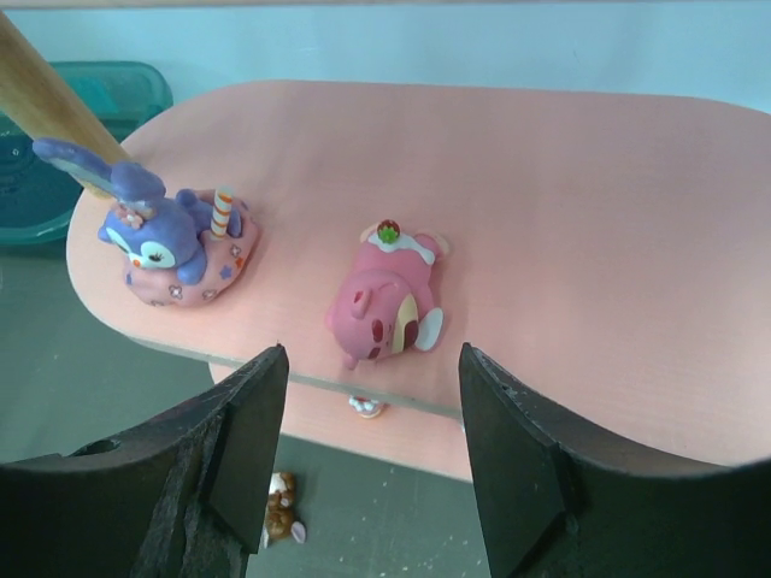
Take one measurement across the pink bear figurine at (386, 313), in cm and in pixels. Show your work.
True span ~ 5.1 cm
Endpoints: (372, 359), (411, 236)
Apparent span = sqrt((411 - 372)**2 + (359 - 236)**2) = 129 px
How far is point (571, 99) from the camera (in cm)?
24.6
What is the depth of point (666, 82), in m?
0.462
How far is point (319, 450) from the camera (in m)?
0.371
